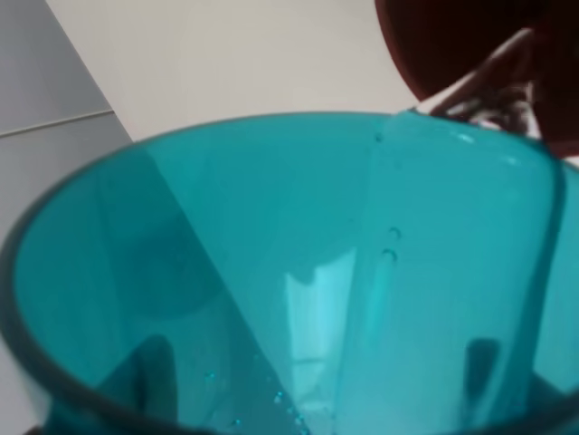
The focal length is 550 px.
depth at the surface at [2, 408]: 47.2 cm
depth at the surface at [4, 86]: 59.1 cm
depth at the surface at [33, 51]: 62.1 cm
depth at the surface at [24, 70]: 61.1 cm
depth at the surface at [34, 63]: 61.8 cm
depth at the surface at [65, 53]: 63.5 cm
